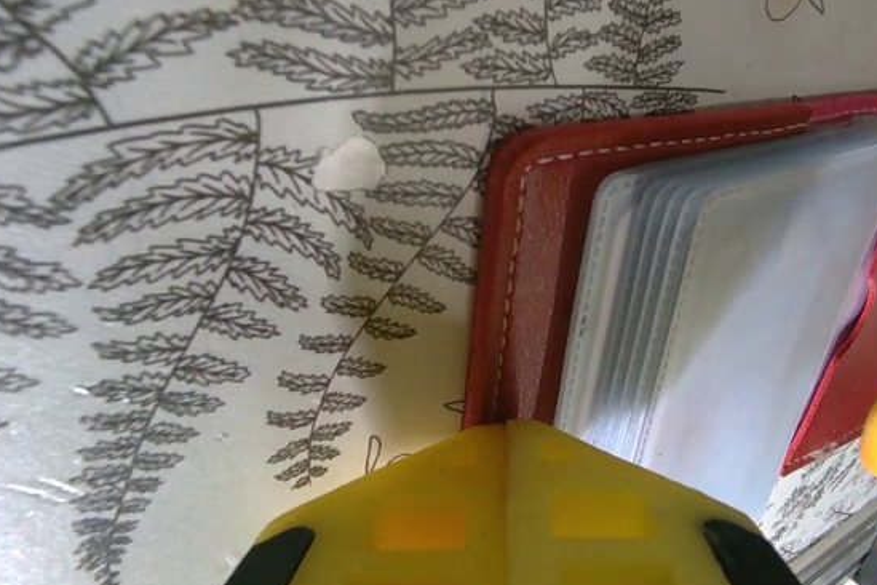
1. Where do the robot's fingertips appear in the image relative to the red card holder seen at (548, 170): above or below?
below
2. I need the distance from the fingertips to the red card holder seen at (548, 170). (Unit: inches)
1.8
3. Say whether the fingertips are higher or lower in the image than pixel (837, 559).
higher
